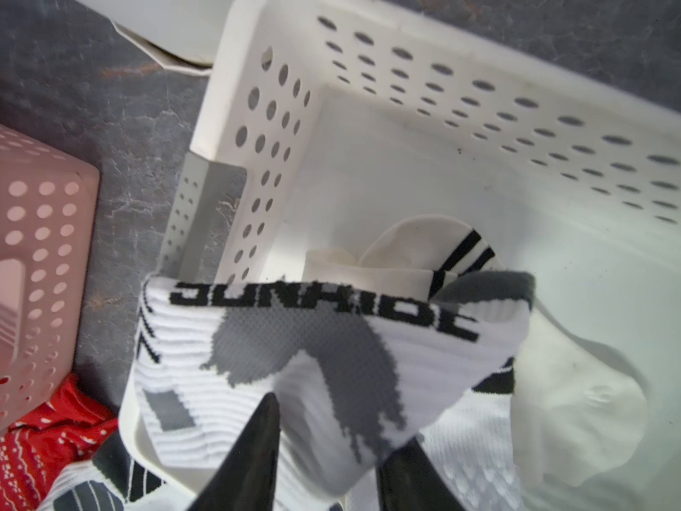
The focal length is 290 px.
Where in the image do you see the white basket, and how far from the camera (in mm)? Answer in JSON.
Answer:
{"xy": [488, 110], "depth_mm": 117}

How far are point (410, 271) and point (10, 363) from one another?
27.1cm

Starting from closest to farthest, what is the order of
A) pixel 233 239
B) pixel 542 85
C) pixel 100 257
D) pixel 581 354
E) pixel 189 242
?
pixel 542 85, pixel 189 242, pixel 233 239, pixel 581 354, pixel 100 257

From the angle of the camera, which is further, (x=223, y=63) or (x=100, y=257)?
(x=100, y=257)

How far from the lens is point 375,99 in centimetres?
15.7

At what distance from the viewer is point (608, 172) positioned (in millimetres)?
122

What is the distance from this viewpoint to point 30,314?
0.603 ft

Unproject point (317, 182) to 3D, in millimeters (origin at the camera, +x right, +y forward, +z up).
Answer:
(-15, 179, 43)

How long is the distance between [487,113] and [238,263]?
137 mm

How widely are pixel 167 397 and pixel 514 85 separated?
160 mm

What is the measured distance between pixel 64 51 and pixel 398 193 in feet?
0.836

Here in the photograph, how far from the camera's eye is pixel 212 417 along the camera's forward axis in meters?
0.106

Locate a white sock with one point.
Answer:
(266, 337)

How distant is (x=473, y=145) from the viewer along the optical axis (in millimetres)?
156

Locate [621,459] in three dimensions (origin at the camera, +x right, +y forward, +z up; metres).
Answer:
(0.156, 0.173, -0.107)

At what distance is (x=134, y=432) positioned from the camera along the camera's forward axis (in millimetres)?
133

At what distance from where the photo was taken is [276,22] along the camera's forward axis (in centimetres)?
10.6

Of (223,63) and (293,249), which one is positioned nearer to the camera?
(223,63)

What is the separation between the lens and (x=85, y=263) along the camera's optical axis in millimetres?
215
